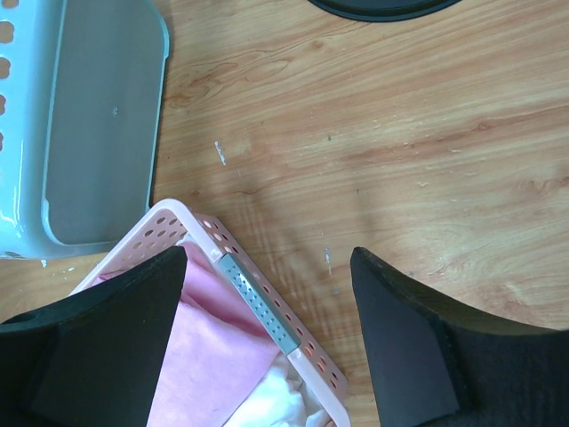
<question>Give the 3D distance separating the spot at column 158, row 406 and the pink basket seen at column 258, row 302. Answer in millimeters.</question>
<answer>115 mm</answer>
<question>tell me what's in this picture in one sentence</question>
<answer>a gripper's two dark fingers reach over a pale pink basket holding pink and white cloth, with an empty light blue basket beside it and part of a dark round-edged object at the top, all on a wood-grain surface.</answer>
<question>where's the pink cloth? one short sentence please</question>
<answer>the pink cloth is in the pale pink basket, next to a white cloth.</answer>
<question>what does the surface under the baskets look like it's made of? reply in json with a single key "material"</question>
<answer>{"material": "wood"}</answer>
<question>What depth does the camera see the spot at column 316, row 76 at, in millimeters?</question>
<answer>317 mm</answer>
